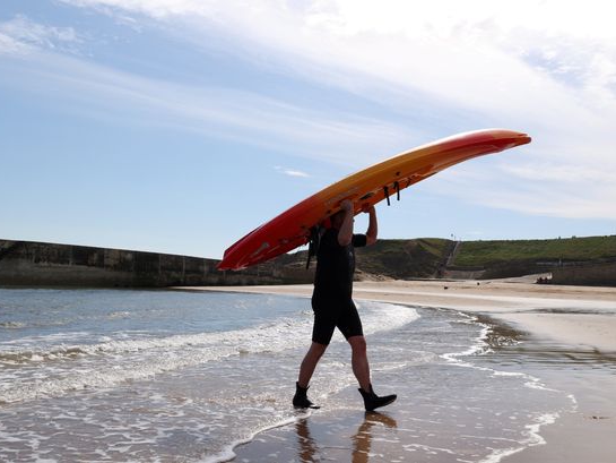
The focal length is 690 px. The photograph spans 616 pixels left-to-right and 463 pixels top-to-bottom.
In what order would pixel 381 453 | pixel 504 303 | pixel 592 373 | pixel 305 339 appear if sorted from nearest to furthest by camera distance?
1. pixel 381 453
2. pixel 592 373
3. pixel 305 339
4. pixel 504 303

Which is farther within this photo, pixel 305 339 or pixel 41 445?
pixel 305 339

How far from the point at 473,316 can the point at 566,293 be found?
18.4 meters

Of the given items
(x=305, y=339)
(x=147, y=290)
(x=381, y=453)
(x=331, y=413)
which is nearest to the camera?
(x=381, y=453)

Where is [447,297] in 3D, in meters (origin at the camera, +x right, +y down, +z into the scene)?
(6.38, 3.01, 31.40)

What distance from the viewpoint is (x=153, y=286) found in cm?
4359

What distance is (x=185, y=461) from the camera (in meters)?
3.96

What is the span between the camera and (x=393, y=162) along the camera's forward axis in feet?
21.5

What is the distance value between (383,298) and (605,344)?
2039 centimetres

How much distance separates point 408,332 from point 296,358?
466cm

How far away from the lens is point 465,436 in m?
4.59

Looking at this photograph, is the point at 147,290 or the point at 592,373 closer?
the point at 592,373

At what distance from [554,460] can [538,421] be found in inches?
45.4

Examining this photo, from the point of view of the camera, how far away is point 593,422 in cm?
493

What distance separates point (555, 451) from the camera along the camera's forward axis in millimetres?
4112

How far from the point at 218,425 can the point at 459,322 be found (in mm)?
11951

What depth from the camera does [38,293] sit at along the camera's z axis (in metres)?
29.9

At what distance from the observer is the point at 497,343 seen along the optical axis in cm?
1099

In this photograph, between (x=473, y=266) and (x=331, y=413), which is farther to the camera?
(x=473, y=266)

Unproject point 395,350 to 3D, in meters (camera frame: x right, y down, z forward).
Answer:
(1.27, 1.74, 10.02)

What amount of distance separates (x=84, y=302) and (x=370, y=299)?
39.8 feet

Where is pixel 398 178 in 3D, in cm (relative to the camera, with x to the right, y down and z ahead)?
(87, -51, 658)

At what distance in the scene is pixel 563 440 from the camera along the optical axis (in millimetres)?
4372
